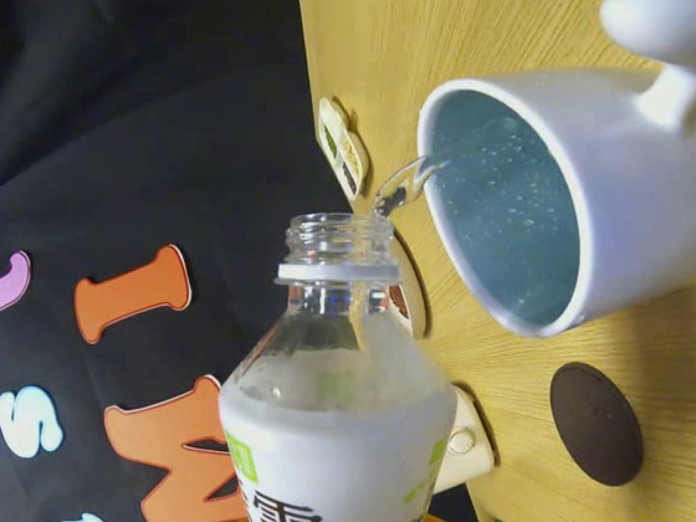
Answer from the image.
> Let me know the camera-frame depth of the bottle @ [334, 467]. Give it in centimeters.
7.2
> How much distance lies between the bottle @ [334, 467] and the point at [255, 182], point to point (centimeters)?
79.0
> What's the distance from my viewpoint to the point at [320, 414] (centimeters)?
7.5
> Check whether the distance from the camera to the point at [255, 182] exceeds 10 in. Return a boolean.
True
